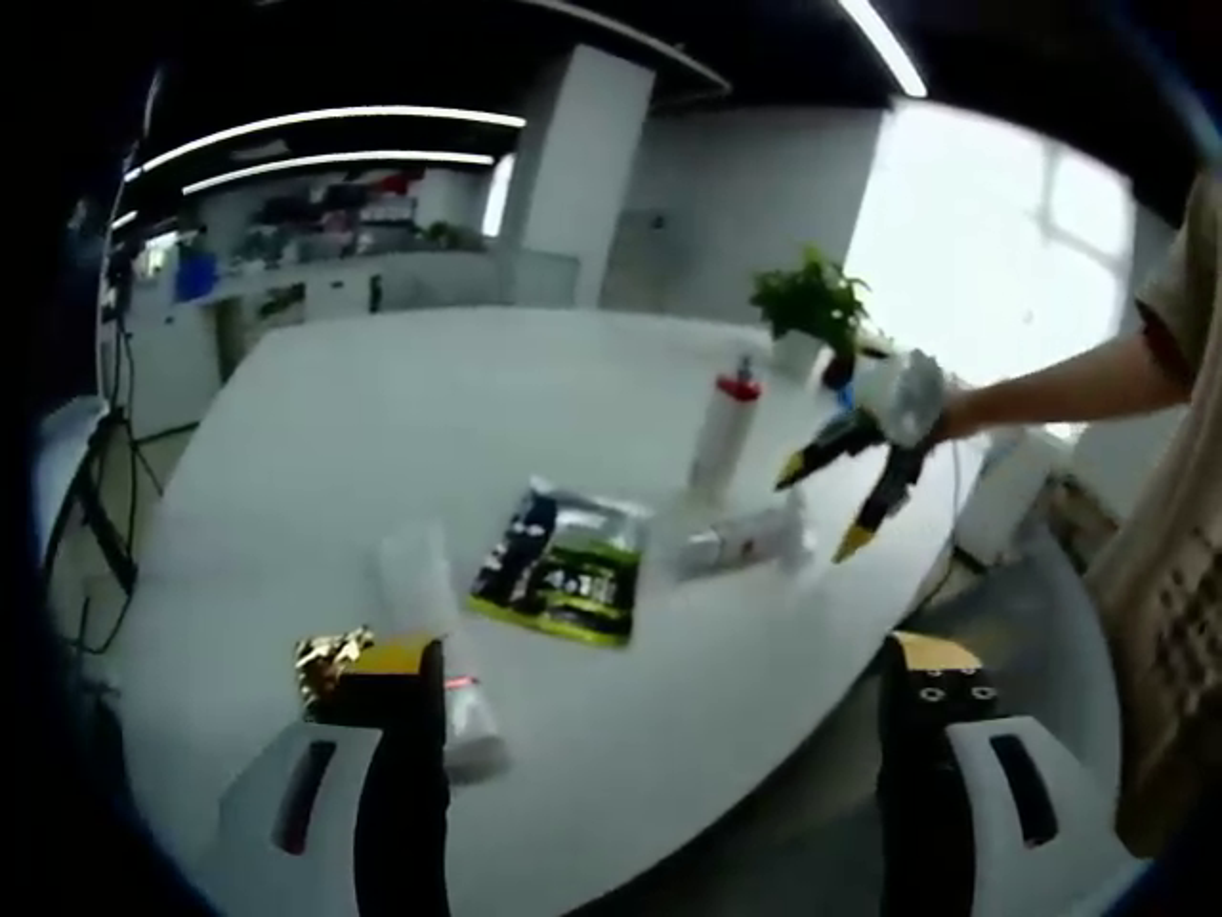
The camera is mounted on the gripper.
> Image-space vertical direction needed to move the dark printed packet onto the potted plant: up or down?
Up
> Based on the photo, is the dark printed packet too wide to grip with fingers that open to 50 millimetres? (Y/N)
Y
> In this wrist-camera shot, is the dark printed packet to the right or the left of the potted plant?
Left
